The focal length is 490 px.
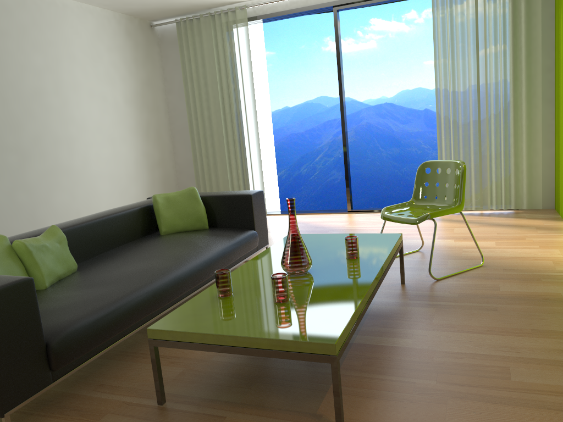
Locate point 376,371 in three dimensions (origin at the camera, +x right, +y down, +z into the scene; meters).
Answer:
(0.42, 0.72, 2.18)

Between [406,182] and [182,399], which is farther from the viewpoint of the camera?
[406,182]

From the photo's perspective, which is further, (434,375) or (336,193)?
(336,193)

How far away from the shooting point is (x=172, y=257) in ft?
10.1

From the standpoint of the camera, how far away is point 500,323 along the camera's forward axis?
2.54 meters

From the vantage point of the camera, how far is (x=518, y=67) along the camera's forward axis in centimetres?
495

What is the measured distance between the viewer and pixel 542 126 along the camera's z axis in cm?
506

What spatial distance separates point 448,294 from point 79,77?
14.2 ft

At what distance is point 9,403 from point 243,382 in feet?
3.05

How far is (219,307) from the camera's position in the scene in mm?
2172

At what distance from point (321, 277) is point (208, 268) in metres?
0.92

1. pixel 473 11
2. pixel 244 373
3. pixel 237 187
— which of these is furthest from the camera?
pixel 237 187

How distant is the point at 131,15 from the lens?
5.98 metres

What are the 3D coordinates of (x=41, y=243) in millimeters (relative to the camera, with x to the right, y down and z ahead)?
(-1335, 182, 2713)

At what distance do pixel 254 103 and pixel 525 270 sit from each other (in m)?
3.80

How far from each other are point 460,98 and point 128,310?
13.7 ft

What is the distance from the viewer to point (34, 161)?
4.64 metres

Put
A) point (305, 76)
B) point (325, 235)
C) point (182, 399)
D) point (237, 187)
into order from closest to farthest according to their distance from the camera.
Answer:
1. point (182, 399)
2. point (325, 235)
3. point (237, 187)
4. point (305, 76)

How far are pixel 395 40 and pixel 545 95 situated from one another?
6.83 m

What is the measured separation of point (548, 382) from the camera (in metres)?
1.96

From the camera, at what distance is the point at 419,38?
435 inches

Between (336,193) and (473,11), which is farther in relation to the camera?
(336,193)

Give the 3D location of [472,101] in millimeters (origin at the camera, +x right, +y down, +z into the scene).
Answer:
(2003, -1147, 5125)
